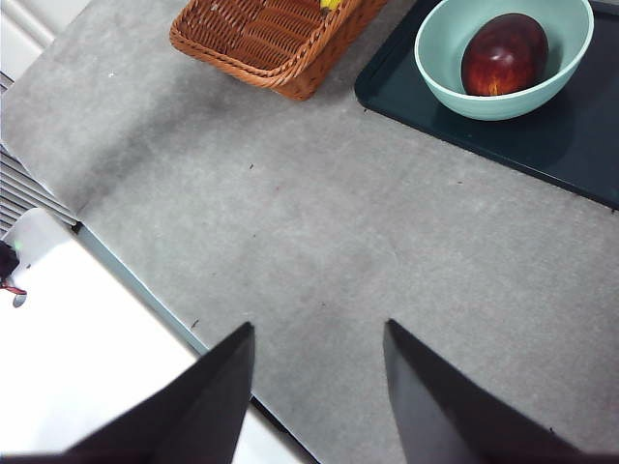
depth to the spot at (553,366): 27.0 centimetres
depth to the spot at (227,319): 36.4 centimetres
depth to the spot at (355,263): 34.5 centimetres
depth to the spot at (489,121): 35.1 centimetres
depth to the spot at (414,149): 36.9 centimetres
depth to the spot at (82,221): 47.8 centimetres
